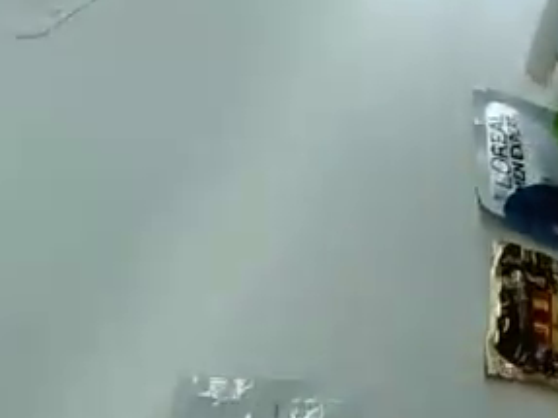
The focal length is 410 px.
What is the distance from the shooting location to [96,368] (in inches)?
5.03

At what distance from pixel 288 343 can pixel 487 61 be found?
259 millimetres

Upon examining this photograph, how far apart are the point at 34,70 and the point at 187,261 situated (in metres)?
0.22

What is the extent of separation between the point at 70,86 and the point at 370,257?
21.2 centimetres

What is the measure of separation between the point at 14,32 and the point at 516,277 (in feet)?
1.43

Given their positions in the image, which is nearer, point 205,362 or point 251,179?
point 205,362

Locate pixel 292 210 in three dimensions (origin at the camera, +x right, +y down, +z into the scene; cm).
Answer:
(0.6, 0.1, 17.3)

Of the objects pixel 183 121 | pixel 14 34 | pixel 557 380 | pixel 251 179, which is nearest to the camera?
pixel 557 380

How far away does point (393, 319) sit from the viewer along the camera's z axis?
0.14m

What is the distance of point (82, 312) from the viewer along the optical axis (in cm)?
14.1

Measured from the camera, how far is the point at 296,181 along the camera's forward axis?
0.18 m

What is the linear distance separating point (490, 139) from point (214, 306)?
174 mm

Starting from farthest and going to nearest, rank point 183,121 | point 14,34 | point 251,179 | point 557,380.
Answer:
point 14,34 → point 183,121 → point 251,179 → point 557,380

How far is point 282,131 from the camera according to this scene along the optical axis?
0.20m

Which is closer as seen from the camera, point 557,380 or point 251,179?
point 557,380

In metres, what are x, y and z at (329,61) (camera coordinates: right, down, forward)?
(0.033, -0.094, 0.250)

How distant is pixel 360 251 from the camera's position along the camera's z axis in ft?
0.53

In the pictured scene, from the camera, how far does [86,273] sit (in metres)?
0.15

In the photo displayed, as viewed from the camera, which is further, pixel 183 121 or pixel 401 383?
pixel 183 121

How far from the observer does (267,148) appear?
197 millimetres

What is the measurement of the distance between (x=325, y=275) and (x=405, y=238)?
0.04 m

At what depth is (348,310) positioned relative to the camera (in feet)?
0.48

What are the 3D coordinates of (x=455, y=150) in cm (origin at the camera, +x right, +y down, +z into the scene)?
(9.3, -3.3, 20.2)
